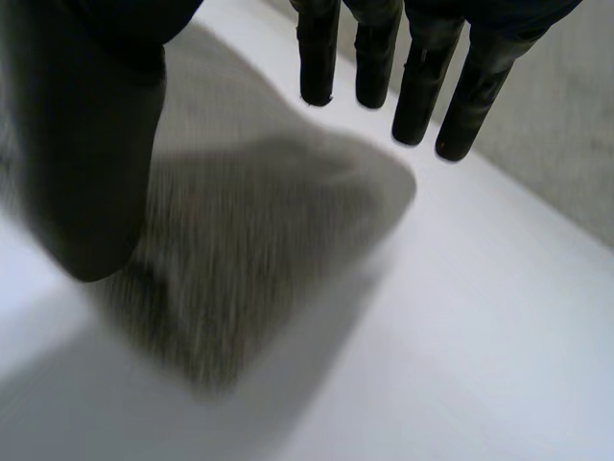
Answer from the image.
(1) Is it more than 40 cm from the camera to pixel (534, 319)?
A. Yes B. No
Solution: B
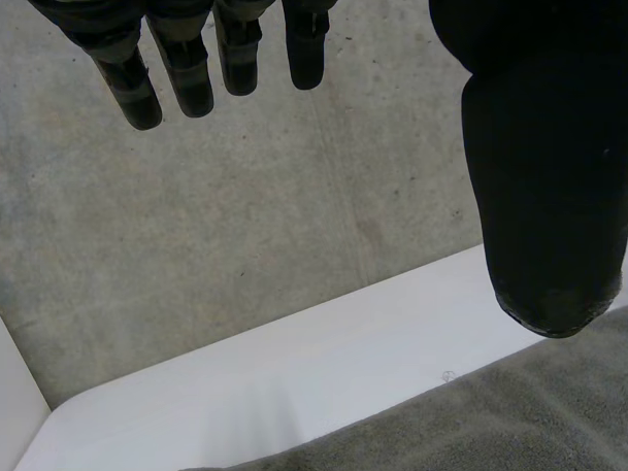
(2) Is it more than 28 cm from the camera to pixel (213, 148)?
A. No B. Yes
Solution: B
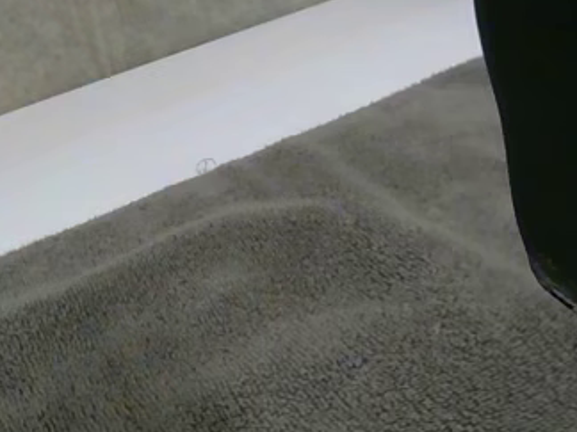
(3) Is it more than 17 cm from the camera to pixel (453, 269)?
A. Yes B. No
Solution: A
